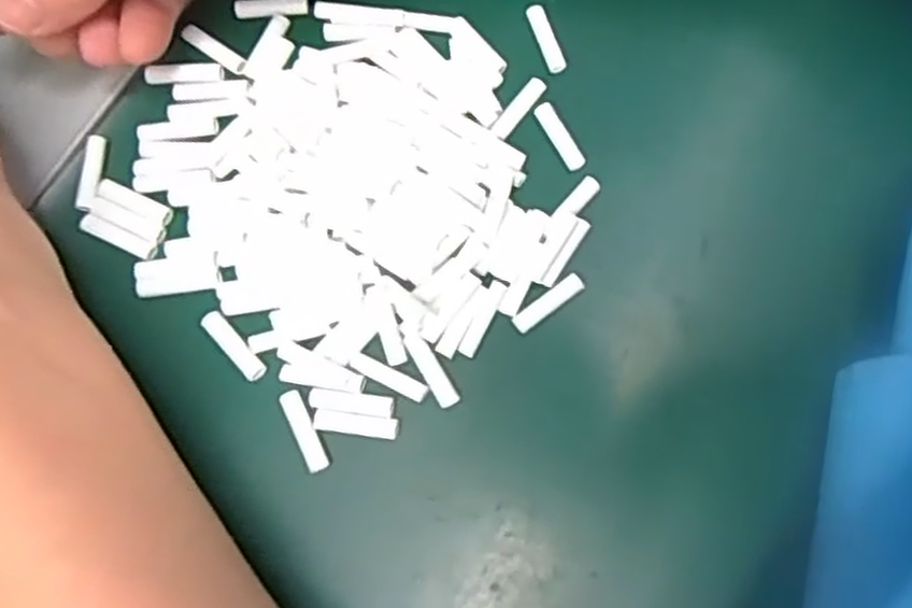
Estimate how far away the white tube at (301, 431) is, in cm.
21.9
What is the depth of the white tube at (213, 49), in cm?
25.1
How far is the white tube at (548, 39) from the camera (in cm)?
25.5
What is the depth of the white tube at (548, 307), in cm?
23.0
